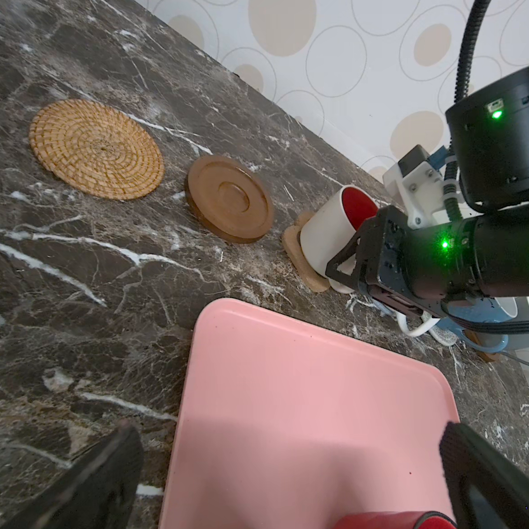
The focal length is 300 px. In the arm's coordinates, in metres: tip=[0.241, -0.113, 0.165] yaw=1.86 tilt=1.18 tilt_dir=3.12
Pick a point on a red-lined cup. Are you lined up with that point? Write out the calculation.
Red-lined cup: at (330, 235)
Where the gripper would land, going straight down: (144, 477)
Offset right in the picture ≈ 0.130 m
Offset up in the picture ≈ 0.215 m
Picture right, in the arm's axes = (cos(yaw), sin(yaw)) = (cos(1.86), sin(1.86)) = (-0.285, 0.958)
Picture up, in the arm's axes = (-sin(yaw), cos(yaw)) = (-0.958, -0.285)
Move = offset right × picture right + offset up × picture up = 0.130 × (-0.285, 0.958) + 0.215 × (-0.958, -0.285) = (-0.243, 0.063) m
Target = tip + move = (0.241, -0.113) + (-0.243, 0.063) = (-0.002, -0.050) m
Distance to move = √((-0.243)² + 0.063²) = 0.251 m
Lined up (within 0.02 m)? 0.251 ≥ 0.02, so no
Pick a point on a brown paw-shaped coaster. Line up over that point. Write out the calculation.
Brown paw-shaped coaster: at (292, 245)
Where the gripper would land, going straight down: (144, 477)
Offset right in the picture ≈ 0.116 m
Offset up in the picture ≈ 0.231 m
Picture right, in the arm's axes = (cos(yaw), sin(yaw)) = (cos(1.86), sin(1.86)) = (-0.285, 0.958)
Picture up, in the arm's axes = (-sin(yaw), cos(yaw)) = (-0.958, -0.285)
Move = offset right × picture right + offset up × picture up = 0.116 × (-0.285, 0.958) + 0.231 × (-0.958, -0.285) = (-0.254, 0.045) m
Target = tip + move = (0.241, -0.113) + (-0.254, 0.045) = (-0.013, -0.068) m
Distance to move = √((-0.254)² + 0.045²) = 0.258 m
Lined up to begin with (within 0.02 m)? 0.258 ≥ 0.02, so no
